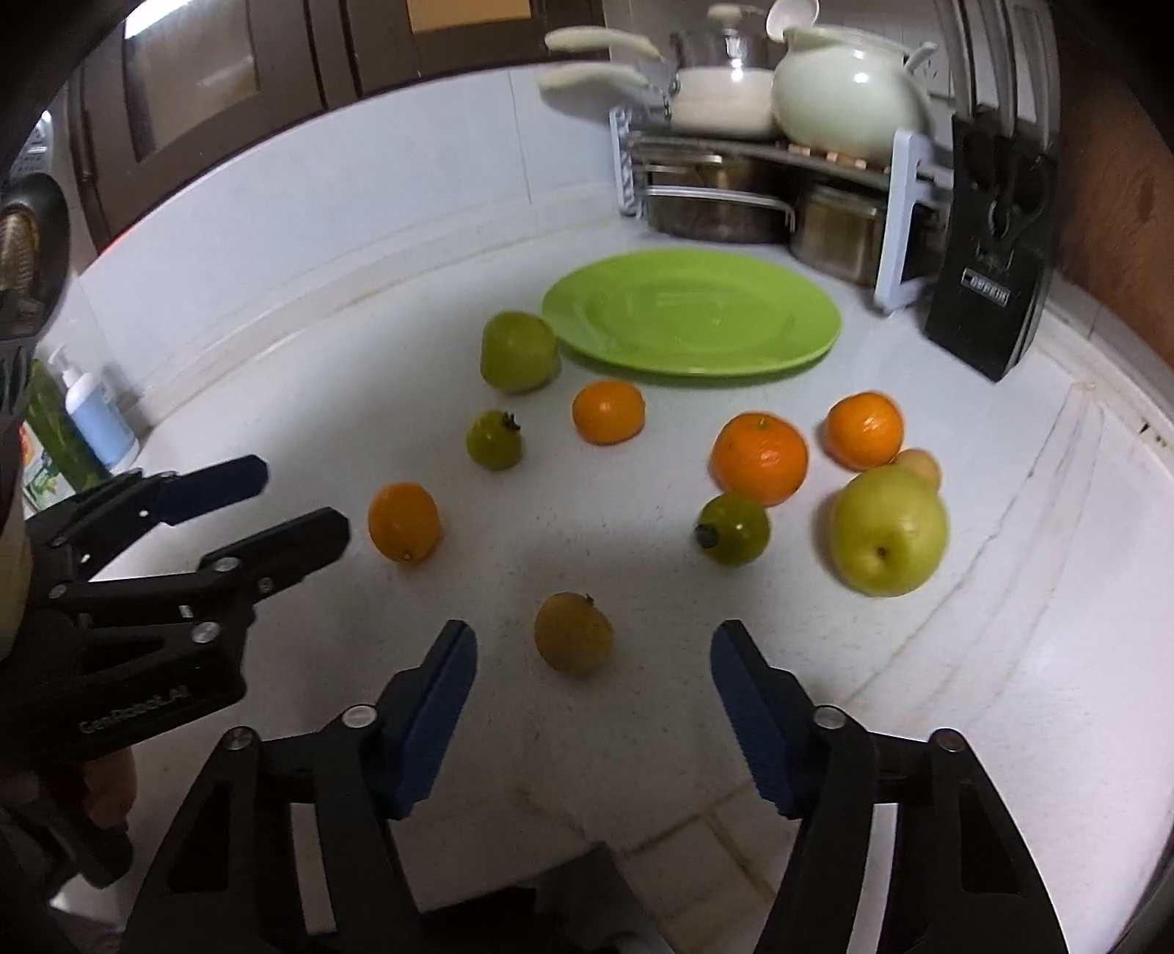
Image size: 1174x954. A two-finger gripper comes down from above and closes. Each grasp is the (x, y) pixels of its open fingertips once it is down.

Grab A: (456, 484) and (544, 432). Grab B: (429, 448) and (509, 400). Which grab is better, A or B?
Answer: A

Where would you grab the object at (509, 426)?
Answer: [[453, 470], [543, 438]]

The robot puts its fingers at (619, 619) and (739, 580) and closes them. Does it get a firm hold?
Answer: No

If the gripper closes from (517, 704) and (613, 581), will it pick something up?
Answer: Yes

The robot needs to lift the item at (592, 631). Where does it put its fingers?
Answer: [[513, 666], [640, 622]]

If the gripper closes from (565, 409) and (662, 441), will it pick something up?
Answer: Yes

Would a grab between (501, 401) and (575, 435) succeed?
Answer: No

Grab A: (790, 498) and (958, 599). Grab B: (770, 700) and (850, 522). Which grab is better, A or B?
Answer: A

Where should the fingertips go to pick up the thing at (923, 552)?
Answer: [[787, 503], [960, 591]]

